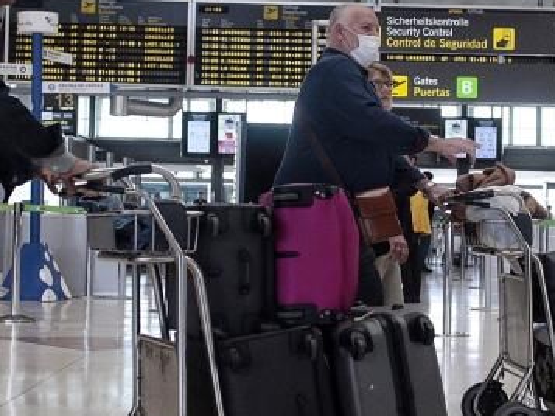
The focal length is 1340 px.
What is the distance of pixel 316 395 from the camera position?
3676 mm

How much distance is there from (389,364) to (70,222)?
13.4 m

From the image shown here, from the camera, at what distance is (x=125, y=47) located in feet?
50.1

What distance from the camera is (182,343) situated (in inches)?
140

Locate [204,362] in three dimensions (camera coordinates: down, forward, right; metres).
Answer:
(0.42, 3.71, -0.20)

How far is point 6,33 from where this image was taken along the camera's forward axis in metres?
15.1

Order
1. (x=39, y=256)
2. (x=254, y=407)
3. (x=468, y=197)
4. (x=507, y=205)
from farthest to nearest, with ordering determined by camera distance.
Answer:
(x=39, y=256) > (x=507, y=205) > (x=468, y=197) > (x=254, y=407)

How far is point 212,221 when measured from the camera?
3.71 metres

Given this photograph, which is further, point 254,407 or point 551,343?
point 551,343

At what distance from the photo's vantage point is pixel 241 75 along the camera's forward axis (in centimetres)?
1534

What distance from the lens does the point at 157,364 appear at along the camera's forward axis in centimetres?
393

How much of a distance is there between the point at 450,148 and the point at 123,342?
548 cm

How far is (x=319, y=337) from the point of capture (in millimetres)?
3687

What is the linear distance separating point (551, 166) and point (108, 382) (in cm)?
2528

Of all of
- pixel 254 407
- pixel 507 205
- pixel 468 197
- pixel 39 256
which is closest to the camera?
pixel 254 407

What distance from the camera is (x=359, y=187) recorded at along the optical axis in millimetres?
4808

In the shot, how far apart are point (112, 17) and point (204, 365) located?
1196cm

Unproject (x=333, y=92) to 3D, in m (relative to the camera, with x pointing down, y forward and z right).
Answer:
(-0.40, 4.64, 0.19)

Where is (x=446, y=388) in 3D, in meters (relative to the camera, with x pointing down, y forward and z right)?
(0.97, 7.22, 0.91)

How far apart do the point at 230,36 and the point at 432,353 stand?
38.6 ft

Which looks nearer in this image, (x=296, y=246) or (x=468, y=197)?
(x=296, y=246)

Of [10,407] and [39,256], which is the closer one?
[10,407]

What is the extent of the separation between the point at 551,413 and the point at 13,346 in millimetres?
4968
